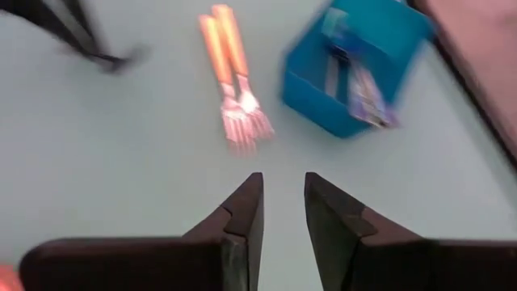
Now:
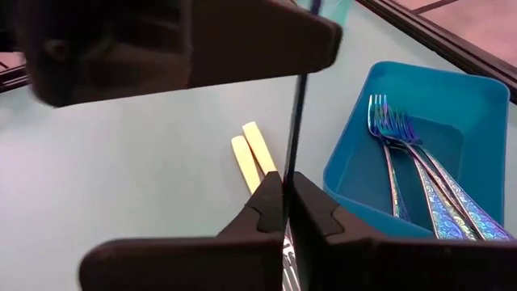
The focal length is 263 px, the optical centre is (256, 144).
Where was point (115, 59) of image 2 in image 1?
moved
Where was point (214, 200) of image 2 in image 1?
[182, 69]
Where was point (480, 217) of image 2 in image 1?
[380, 105]
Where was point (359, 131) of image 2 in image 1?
[316, 38]
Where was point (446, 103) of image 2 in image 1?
[387, 31]
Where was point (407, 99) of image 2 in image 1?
[361, 21]
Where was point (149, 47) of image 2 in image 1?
moved
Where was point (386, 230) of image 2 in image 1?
[318, 109]
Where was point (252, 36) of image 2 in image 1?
moved
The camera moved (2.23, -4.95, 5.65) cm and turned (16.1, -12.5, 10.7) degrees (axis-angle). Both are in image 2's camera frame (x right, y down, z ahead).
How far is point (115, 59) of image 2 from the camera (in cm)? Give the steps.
Match in image 1: it moved, so can't triangulate
Depth by eye ≈ 7.6 cm
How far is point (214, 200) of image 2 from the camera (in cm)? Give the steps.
Match in image 1: (182, 69)
Lens distortion: small
With the camera's turn undone = (182, 69) rotated by (-16.1, 12.5, -10.7) degrees = (238, 155)
Disparity in y = 155 - 200 = -45 px
Pixels from centre = 155 - 144 = 11 px
Depth = (focal length · move down - pixels from centre · move ahead) / disparity = (263 · (-4.95) - 11 · 5.65) / (-45) = (-1301.85 - 62.15) / (-45) = -1364 / (-45) = 30.3 cm
